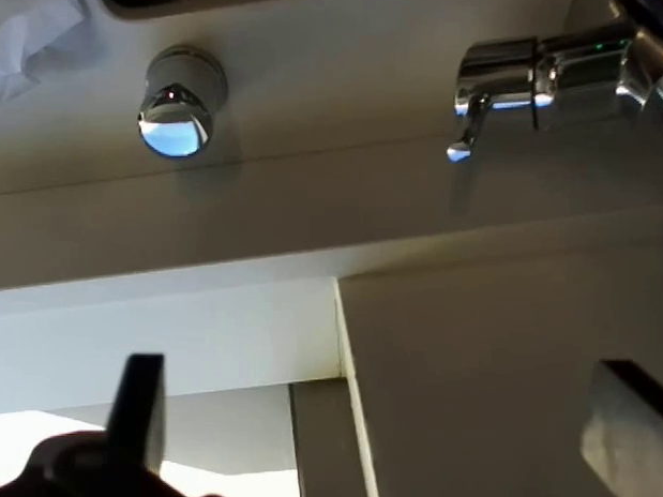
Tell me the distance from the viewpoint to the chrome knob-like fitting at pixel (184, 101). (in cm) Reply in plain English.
Roughly 41.1 centimeters.
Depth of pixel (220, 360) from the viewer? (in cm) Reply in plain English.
The camera is 46.1 centimeters from pixel (220, 360).
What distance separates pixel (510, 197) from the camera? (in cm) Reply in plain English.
Looks like 44.5 centimeters.
